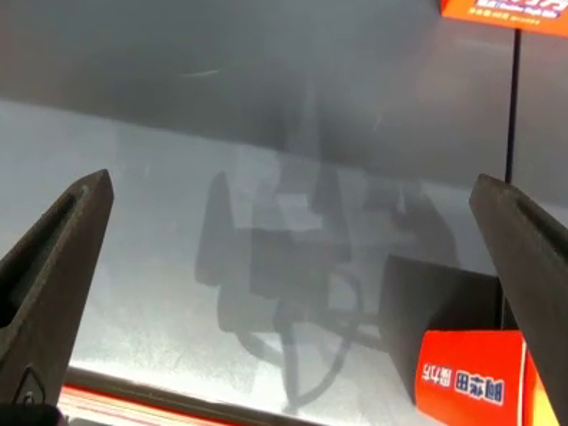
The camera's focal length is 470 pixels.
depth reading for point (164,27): 313mm
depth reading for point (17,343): 77mm
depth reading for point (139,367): 252mm
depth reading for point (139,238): 272mm
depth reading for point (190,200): 280mm
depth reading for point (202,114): 296mm
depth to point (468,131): 299mm
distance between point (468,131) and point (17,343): 284mm
